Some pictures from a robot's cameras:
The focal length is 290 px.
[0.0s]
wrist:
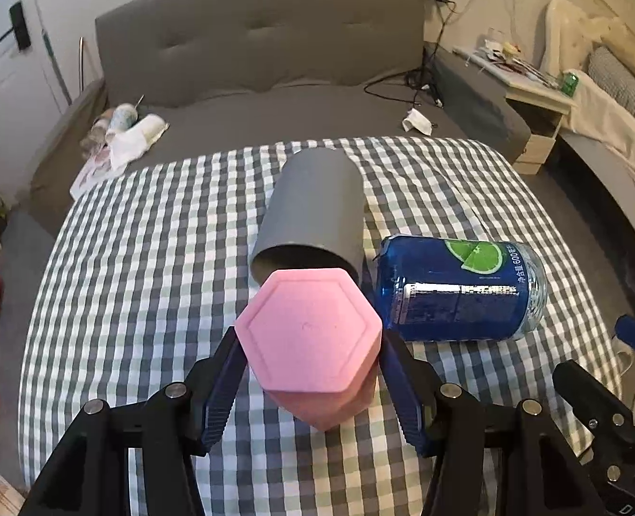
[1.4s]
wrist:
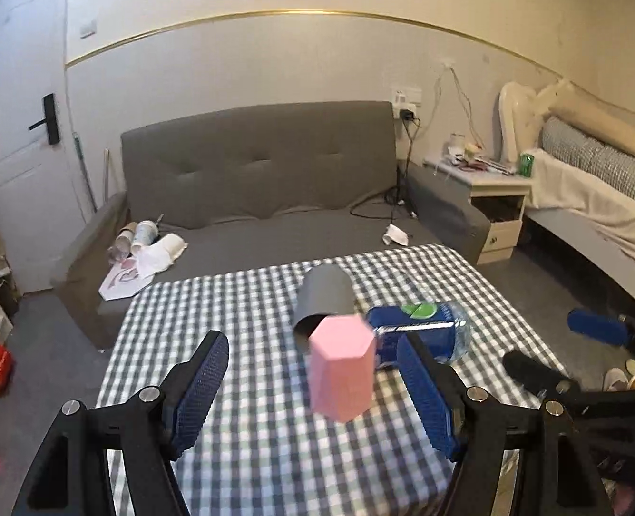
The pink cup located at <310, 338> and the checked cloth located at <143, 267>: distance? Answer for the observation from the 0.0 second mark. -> 201 mm.
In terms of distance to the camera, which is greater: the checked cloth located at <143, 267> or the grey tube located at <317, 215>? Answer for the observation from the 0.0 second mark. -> The checked cloth.
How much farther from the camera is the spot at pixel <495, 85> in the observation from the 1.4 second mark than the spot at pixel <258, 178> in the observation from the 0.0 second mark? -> 915 mm.
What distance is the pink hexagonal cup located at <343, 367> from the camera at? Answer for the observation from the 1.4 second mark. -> 218 mm.
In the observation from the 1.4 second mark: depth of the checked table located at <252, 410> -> 267 mm.
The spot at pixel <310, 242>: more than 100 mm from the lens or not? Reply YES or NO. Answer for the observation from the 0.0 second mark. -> YES.
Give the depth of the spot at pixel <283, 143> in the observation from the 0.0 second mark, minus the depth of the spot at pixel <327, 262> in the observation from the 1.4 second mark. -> -172 mm.
